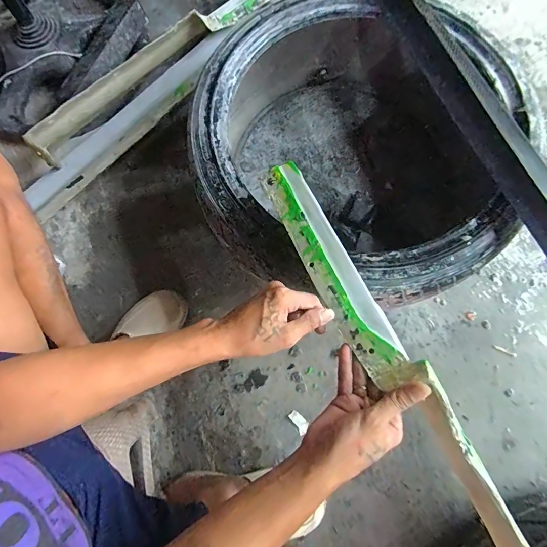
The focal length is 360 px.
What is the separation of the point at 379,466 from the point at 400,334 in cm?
24.8

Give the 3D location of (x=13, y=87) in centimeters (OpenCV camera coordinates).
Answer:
(-61.6, -44.1, 80.2)

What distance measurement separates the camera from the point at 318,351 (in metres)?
0.73

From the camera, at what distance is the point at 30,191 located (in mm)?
770

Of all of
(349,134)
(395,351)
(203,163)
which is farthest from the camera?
(349,134)

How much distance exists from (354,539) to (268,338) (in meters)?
0.50

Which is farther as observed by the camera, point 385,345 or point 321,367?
point 321,367

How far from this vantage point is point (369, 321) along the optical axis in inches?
17.04

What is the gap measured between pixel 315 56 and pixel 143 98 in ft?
1.36

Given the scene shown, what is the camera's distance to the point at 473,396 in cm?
73.0

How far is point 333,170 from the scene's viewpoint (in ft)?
2.69

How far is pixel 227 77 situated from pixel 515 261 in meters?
0.69

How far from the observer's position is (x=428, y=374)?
37.9 cm

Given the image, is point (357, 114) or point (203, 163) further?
point (357, 114)

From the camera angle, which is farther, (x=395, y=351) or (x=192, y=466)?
(x=192, y=466)

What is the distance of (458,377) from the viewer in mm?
730

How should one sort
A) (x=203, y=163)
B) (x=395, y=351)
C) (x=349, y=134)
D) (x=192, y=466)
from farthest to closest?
1. (x=349, y=134)
2. (x=192, y=466)
3. (x=203, y=163)
4. (x=395, y=351)

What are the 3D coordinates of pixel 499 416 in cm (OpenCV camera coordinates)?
(43.8, 27.6, 73.2)

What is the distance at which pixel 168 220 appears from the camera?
2.606 ft

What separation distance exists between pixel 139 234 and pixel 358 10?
0.63 meters

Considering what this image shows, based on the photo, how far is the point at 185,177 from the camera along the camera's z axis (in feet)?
2.67

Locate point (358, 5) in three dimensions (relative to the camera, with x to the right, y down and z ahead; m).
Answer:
(0.156, -0.497, 0.642)

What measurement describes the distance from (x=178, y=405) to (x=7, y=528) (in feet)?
1.38
